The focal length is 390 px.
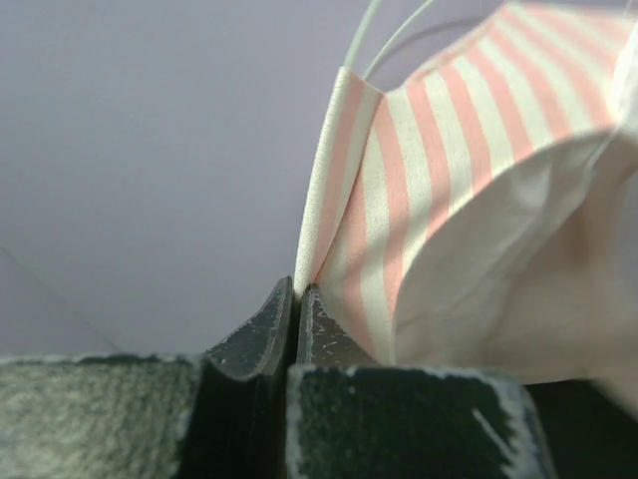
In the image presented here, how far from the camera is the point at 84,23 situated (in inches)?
12.05

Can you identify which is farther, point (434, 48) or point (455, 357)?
point (434, 48)

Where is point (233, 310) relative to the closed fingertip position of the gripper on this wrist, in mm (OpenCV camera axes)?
(-106, 74, 372)

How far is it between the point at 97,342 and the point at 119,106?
0.36m

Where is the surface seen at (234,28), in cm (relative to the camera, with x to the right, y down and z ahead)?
(-6.6, -17.0, 30.8)

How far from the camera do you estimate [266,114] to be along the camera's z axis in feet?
1.15

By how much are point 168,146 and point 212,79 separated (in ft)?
0.26

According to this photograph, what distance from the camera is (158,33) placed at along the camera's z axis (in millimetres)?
310

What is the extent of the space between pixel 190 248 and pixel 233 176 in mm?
116

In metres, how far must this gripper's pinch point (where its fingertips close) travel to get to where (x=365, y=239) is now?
0.04

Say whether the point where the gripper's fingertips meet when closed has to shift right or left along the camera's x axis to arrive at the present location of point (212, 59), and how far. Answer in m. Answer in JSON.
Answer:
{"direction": "left", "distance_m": 0.082}

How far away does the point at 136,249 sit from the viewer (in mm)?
455

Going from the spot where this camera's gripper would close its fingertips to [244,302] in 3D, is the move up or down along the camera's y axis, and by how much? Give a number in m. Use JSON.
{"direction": "down", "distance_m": 0.062}

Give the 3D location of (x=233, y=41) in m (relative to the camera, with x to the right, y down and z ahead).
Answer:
(-0.068, -0.162, 0.314)

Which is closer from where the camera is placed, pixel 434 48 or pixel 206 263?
pixel 434 48

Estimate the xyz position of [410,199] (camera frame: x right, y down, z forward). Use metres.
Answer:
(0.043, -0.020, 0.180)

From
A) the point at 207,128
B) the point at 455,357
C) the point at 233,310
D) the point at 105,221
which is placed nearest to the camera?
the point at 455,357

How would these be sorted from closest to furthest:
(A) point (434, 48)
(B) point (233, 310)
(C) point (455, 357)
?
(C) point (455, 357), (A) point (434, 48), (B) point (233, 310)

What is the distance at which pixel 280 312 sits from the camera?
107mm

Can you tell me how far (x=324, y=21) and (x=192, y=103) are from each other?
5.23 inches

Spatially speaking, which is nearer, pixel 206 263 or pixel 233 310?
pixel 206 263

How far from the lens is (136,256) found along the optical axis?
462 mm

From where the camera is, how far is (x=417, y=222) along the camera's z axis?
17.9 centimetres

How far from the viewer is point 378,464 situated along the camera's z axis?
1.15 inches

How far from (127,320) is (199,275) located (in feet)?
0.50

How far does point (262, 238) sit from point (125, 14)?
23.8 centimetres

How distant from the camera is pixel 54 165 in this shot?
384 millimetres
